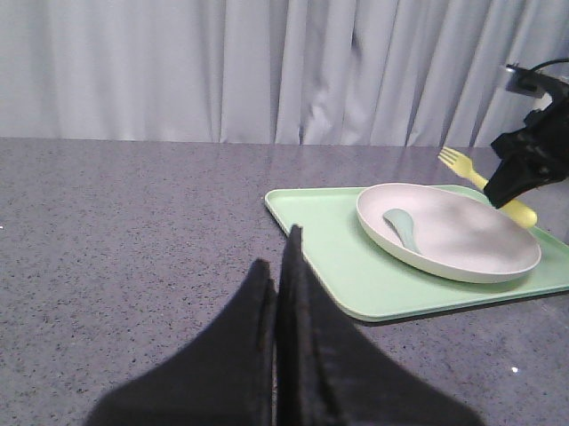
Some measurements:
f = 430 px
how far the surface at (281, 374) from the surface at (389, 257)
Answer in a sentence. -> The actual distance between the surface at (281, 374) and the surface at (389, 257) is close to 43.2 cm.
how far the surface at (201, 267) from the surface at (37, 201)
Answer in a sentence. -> The actual distance between the surface at (201, 267) and the surface at (37, 201) is close to 22.8 cm.
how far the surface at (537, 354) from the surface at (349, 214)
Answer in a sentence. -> The actual distance between the surface at (537, 354) and the surface at (349, 214) is close to 27.3 cm.
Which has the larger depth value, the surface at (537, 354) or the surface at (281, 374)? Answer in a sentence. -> Checking the surface at (537, 354) against the surface at (281, 374), the farther from the camera turns out to be the surface at (537, 354).
